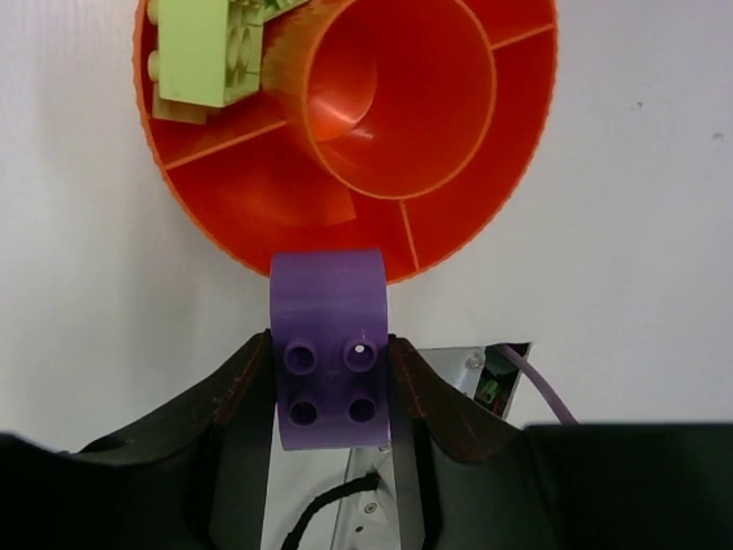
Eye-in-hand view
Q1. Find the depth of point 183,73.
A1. 14.6 cm

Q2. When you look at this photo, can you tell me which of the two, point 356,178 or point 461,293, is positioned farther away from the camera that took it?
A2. point 461,293

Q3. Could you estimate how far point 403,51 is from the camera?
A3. 19.8 cm

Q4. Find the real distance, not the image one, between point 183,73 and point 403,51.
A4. 8.9 cm

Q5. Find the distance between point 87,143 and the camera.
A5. 22.8 cm

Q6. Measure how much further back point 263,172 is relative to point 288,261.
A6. 9.2 cm

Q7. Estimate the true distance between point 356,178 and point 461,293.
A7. 18.6 cm

